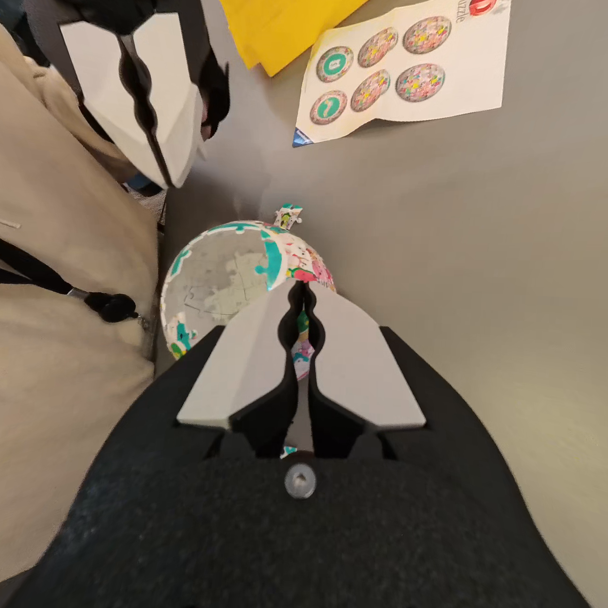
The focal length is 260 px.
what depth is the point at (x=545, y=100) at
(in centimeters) 20.9 centimeters.
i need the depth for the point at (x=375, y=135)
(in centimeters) 26.8 centimeters.
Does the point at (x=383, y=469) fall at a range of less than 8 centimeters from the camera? Yes.
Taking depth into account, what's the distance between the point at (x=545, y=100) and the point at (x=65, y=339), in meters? 0.459 meters.
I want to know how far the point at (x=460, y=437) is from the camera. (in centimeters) 6.0 centimeters.
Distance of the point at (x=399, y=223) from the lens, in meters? 0.239 meters.
